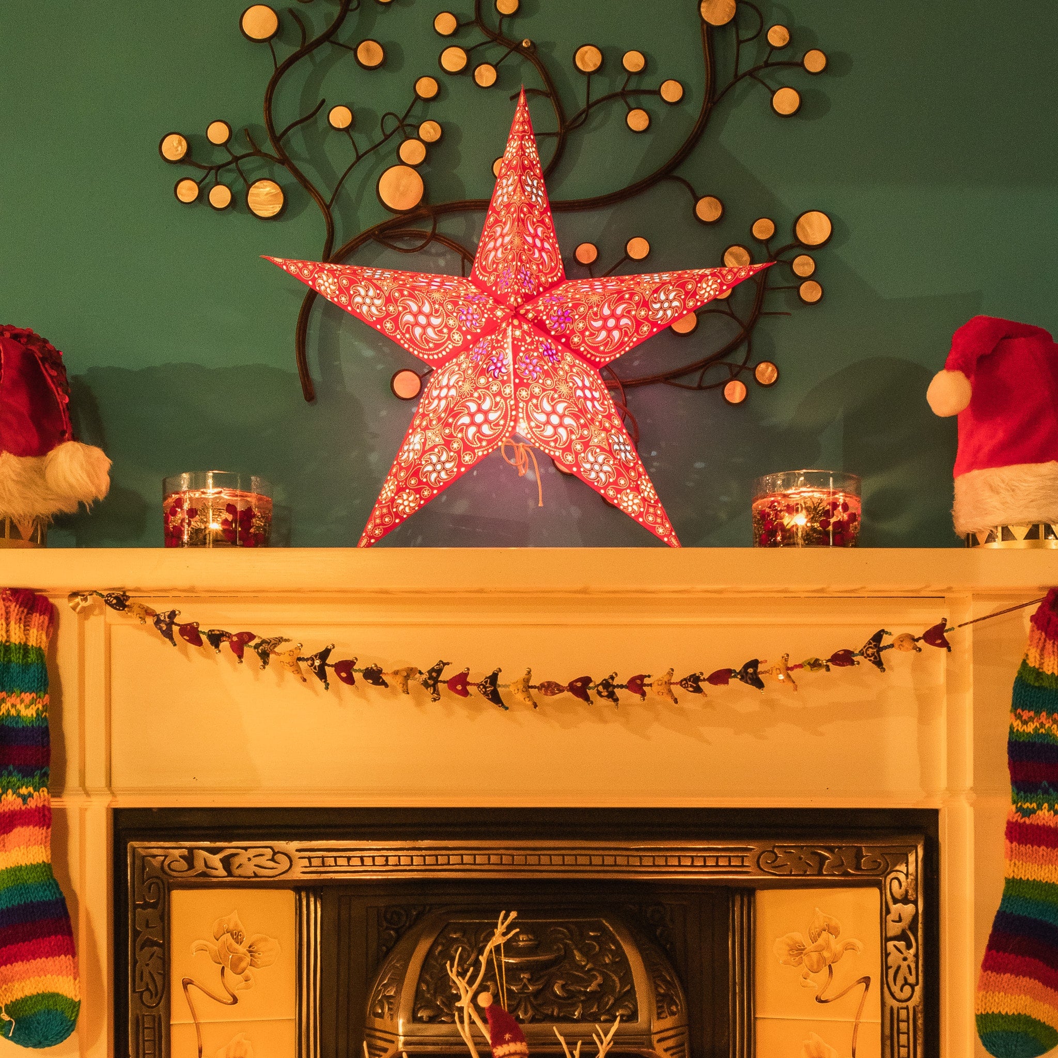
### Estimate the real-world distance between the glass candle holder at pixel (x=216, y=509) and pixel (x=225, y=369). Measure in centimetres. Return JSON.
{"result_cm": 27}

### Estimate the real-world distance between pixel (x=489, y=839) and the illuminated star lantern at pixel (x=517, y=349). Measure in centimetres. Return JSON.
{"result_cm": 56}

### Estimate the real-world distance between pixel (x=377, y=47) and pixel (x=1048, y=141). Measure in centimetres. Return JSON.
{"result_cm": 89}

### Estimate the distance between the camera and the illuminated star lantern at pixel (x=517, y=349). Measure in centimetres. Return JSON.
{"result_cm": 130}

### From the camera, how far is the glass candle holder at pixel (x=216, y=509)? Measure in centimetres. Return JSON.
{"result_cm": 130}

